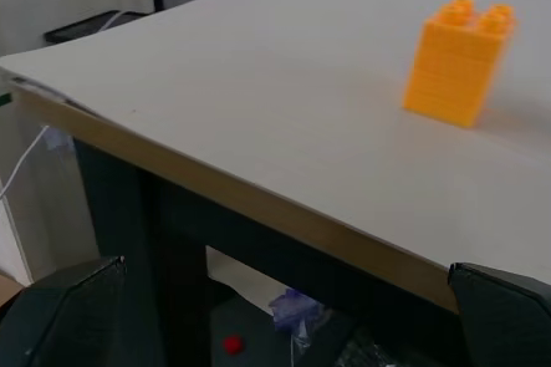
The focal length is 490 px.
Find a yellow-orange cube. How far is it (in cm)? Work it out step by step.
Location: (458, 61)
Edges: (437, 120), (474, 8)
Size in pixels = √((474 − 437)² + (120 − 8)²) = 118 px
Physical size ≈ 5.2 cm
Distance = focal length × physical size / size in pixels = 490 × 5.2 / 118 = 21.6 cm
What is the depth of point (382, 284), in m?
0.188
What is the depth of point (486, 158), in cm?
20.1
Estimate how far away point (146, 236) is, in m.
0.265
